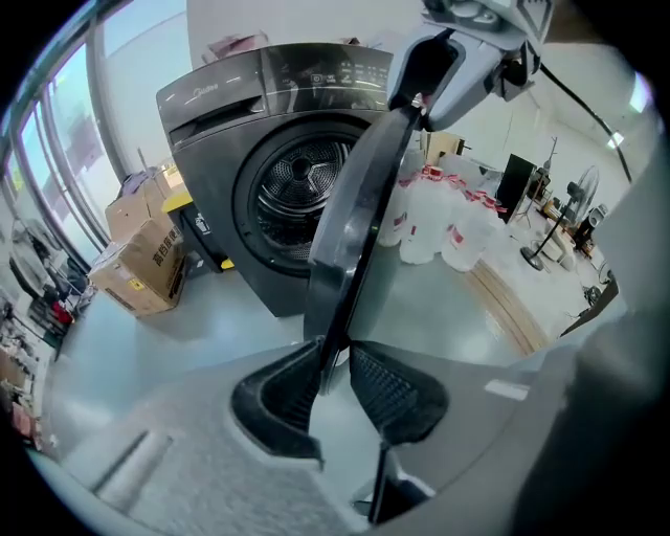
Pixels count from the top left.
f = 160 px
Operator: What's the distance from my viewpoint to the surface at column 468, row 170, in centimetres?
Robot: 95.8 cm
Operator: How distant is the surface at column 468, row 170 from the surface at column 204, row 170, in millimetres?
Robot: 1670 mm
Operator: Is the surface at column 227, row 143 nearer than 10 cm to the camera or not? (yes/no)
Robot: No
